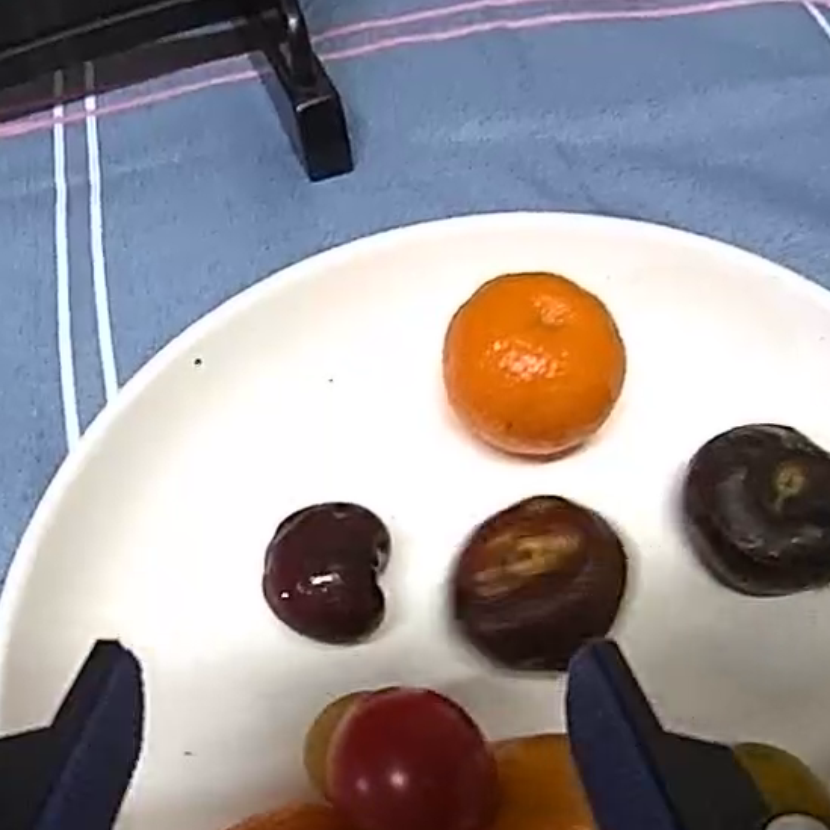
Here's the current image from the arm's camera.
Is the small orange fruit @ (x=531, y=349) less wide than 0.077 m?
Yes.
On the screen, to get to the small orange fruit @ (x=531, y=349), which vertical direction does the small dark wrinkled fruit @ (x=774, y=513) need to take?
up
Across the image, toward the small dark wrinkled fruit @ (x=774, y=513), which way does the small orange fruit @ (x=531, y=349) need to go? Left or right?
right
